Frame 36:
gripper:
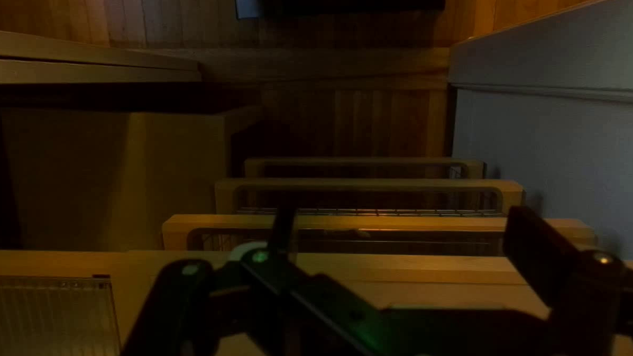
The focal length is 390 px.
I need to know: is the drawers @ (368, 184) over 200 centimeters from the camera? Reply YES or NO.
NO
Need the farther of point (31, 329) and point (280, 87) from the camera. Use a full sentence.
Between point (31, 329) and point (280, 87), the one lying at greater depth is point (280, 87).
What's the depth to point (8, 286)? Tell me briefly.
Point (8, 286) has a depth from the camera of 46 centimeters.
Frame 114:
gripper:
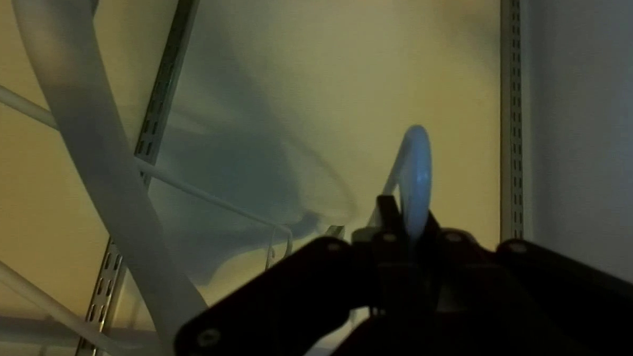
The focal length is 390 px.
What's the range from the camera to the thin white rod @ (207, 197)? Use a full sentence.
The camera is separated from the thin white rod @ (207, 197) by 58 centimeters.
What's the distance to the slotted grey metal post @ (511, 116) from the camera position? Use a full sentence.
From the viewpoint of this photo, the slotted grey metal post @ (511, 116) is 72 centimeters away.
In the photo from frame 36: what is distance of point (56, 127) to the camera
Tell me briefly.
Looking through the camera, point (56, 127) is about 96 centimeters away.
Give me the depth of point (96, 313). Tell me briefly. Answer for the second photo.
From the lens, point (96, 313) is about 51 centimeters away.
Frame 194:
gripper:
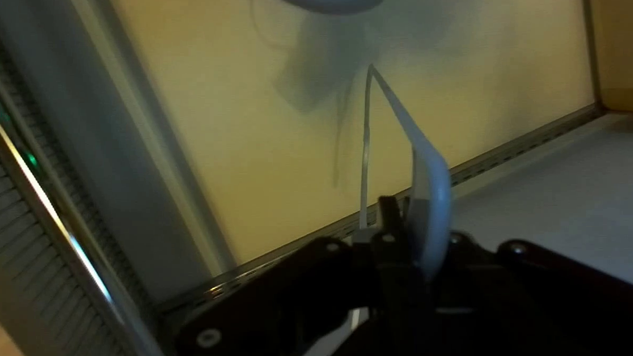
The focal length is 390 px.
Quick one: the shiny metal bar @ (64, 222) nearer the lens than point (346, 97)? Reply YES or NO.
YES
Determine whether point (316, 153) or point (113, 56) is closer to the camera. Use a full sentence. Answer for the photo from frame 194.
Comparing point (316, 153) with point (113, 56), the nearer to the camera is point (113, 56).
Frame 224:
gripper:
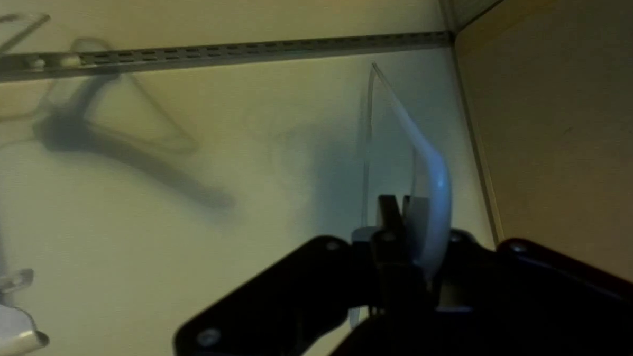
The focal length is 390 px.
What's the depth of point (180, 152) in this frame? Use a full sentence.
The distance from the camera to point (180, 152) comes out to 62 centimeters.
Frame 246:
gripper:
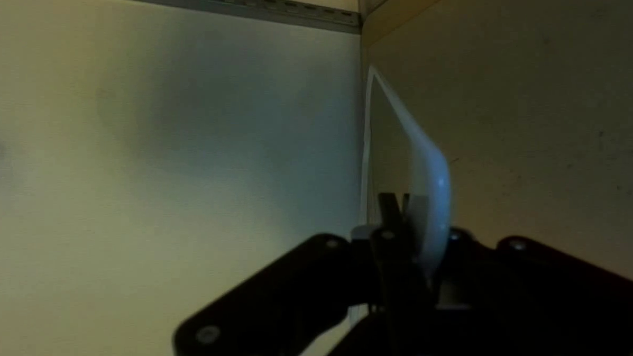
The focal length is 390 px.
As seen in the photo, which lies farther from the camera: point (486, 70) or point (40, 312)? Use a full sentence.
Between point (486, 70) and point (40, 312), the more distant from the lens is point (40, 312).
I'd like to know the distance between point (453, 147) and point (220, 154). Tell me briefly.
The straight-line distance between point (453, 147) and point (220, 154) is 31 centimeters.
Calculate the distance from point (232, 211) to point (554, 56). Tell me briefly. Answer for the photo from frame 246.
distance from point (232, 211) to point (554, 56) is roughly 42 centimeters
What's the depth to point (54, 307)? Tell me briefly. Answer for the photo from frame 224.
Measured from the camera, point (54, 307) is 55 centimeters away.
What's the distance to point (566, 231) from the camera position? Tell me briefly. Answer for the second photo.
The distance from the camera to point (566, 231) is 62 centimeters.
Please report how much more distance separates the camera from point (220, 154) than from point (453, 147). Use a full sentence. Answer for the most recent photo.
Point (220, 154) is more remote from the camera than point (453, 147) by 10 centimeters.
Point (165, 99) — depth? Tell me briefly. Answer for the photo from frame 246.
Along the camera's viewing axis, point (165, 99) is 52 centimeters out.
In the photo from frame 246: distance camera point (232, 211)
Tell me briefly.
Point (232, 211) sits 55 centimeters from the camera.
